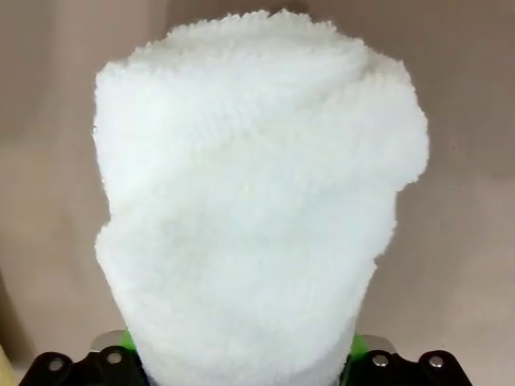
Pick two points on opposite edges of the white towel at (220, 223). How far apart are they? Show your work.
Actual size ≈ 6.5 cm
Opposite edges: (106, 225), (395, 221)
Apparent size = √((395 - 106)² + (225 - 221)²) = 289 px
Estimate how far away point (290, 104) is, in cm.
6.7
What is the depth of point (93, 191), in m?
0.148
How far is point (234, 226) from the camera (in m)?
0.072
